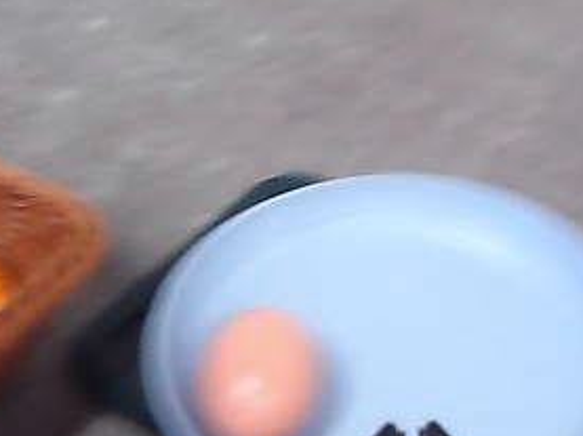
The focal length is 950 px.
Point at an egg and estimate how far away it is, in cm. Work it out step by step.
Pixel: (255, 392)
Edge pixels: (196, 379), (318, 379)
Span in the image = 318 - 196 = 122 px
Physical span ≈ 4.6 cm
Depth = focal length · physical span / span in the image = 950 · 4.6 / 122 = 35.8 cm
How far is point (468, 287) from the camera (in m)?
0.443
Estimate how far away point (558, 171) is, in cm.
54.4
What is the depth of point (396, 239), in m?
0.459
